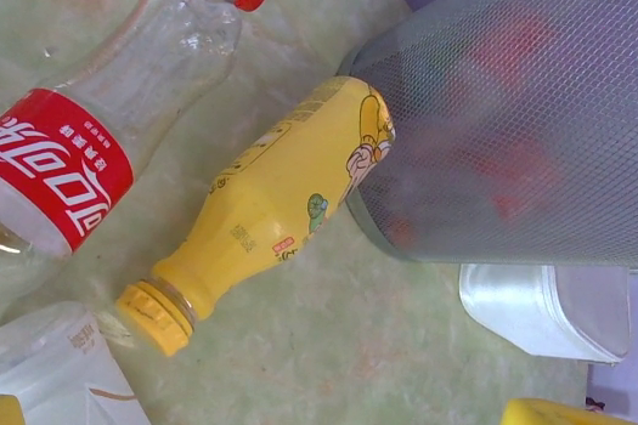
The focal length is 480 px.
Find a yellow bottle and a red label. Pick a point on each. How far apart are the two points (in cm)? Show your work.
Yellow bottle: pixel (270, 200), depth ~ 26.2 cm
Red label: pixel (45, 146), depth ~ 19.0 cm
Gap in the image plane ~ 9.3 cm
Depth gap = 26.2 - 19.0 = 7.2 cm
Total distance = sqrt(gap in the image plane**2 + depth gap**2) = sqrt(9.3**2 + 7.2**2) = 11.8 cm
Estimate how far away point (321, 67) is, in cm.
39.2
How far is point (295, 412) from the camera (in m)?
0.344
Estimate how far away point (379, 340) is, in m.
0.410
